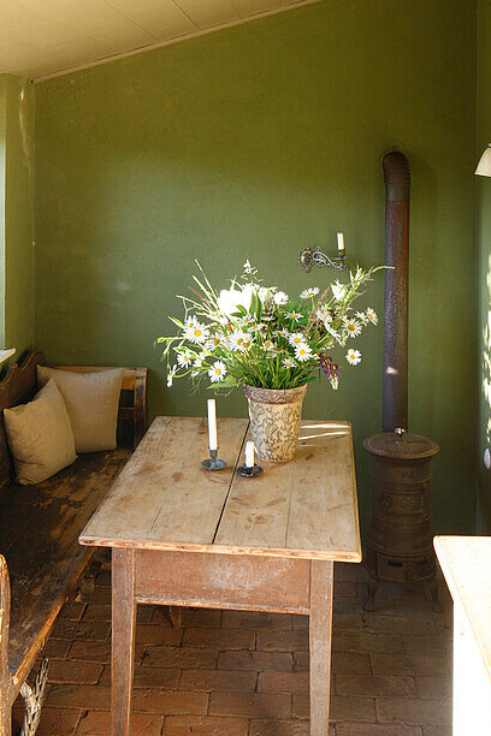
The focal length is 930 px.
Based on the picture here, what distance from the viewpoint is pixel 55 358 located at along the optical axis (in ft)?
18.7

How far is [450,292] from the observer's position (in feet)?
17.9

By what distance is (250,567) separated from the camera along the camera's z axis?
320 cm

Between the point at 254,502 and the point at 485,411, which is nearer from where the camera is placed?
the point at 254,502

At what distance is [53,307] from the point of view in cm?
567

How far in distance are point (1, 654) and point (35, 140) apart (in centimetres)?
350

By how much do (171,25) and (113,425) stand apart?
2.24 metres

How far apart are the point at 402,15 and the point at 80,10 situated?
83.5 inches

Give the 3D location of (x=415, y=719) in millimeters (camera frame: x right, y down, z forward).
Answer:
(688, 1420, 3803)

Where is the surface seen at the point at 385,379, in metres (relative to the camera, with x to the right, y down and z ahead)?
(0.81, 0.06, 5.35)

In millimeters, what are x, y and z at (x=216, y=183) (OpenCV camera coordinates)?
(-175, -1098, 5488)

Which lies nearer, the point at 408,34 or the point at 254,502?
the point at 254,502

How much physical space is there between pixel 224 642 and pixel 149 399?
171 centimetres

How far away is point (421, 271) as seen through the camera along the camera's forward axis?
5.44m

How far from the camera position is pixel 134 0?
162 inches

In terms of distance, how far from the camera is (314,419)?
5664 mm

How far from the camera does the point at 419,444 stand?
4959 millimetres

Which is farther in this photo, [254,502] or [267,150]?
[267,150]

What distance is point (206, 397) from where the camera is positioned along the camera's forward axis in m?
5.63

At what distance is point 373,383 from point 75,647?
2.30 m

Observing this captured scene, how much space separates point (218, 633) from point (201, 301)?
200 cm
